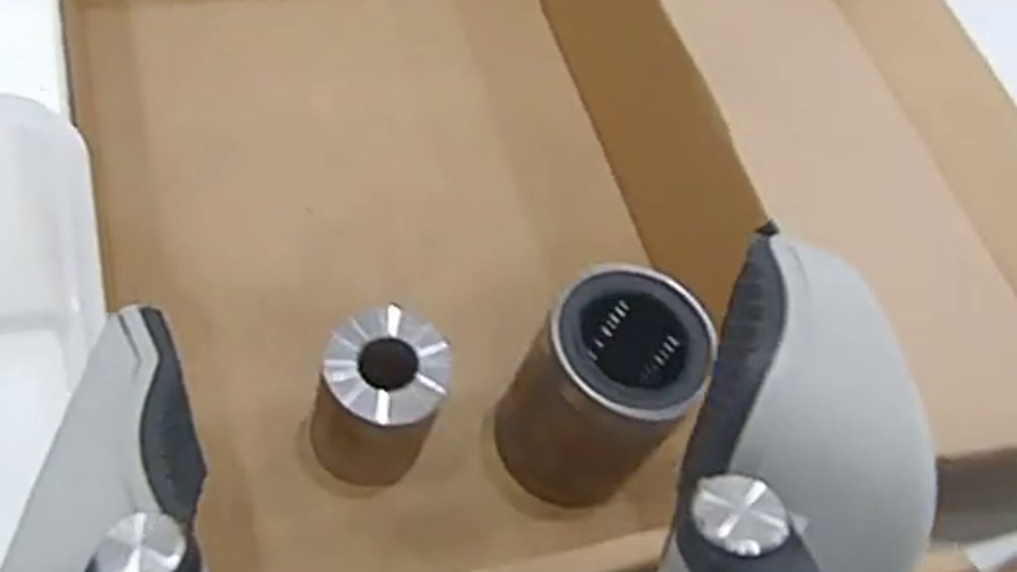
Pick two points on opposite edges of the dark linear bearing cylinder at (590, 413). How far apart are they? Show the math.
Actual span ≈ 8.2 cm
Edge pixels: (543, 497), (667, 278)
Apparent span = sqrt((667 - 543)^2 + (497 - 278)^2) = 252 px
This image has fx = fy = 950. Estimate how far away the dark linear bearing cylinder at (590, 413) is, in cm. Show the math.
Distance = focal length * actual span / apparent span = 950 * 8.2 / 252 = 30.9 cm
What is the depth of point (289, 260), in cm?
34.2
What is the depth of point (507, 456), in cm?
31.7
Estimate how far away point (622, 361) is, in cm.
29.0
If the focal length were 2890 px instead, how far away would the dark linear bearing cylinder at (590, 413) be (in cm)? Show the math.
Distance = focal length * actual span / apparent span = 2890 * 8.2 / 252 = 94.0 cm
